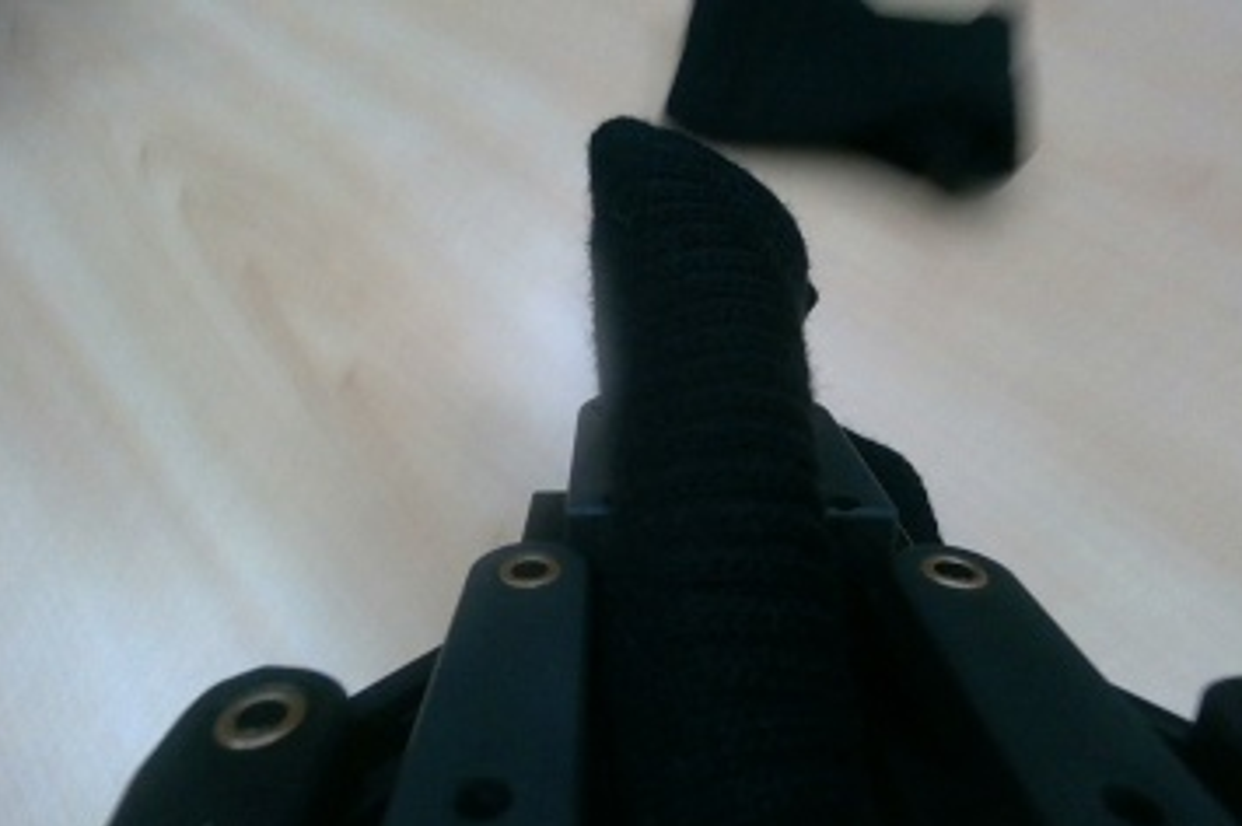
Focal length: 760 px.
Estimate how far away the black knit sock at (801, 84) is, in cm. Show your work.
Physical span: about 9.4 cm
Edge pixels: (679, 71), (1013, 108)
Span in the image = sqrt((1013 - 679)^2 + (108 - 71)^2) = 336 px
Distance = focal length * physical span / span in the image = 760 * 9.4 / 336 = 21.3 cm
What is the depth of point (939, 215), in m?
0.22
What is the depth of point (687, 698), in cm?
6.6
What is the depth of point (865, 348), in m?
0.19
